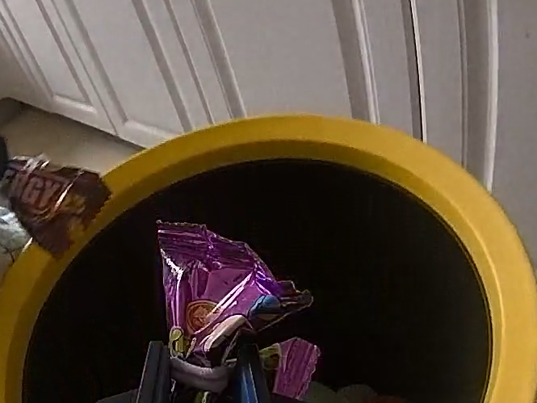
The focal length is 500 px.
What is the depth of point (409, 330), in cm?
28.5
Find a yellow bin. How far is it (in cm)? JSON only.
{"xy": [419, 274], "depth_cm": 26.0}
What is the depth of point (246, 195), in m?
0.32
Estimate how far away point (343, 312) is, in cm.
34.9
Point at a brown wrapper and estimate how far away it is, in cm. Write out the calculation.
Position in the image: (56, 201)
Edges: (22, 224), (72, 167)
Span in pixels = √((72 - 22)² + (224 - 167)²) = 76 px
Real span ≈ 2.5 cm
Depth = focal length × real span / span in pixels = 500 × 2.5 / 76 = 16.4 cm
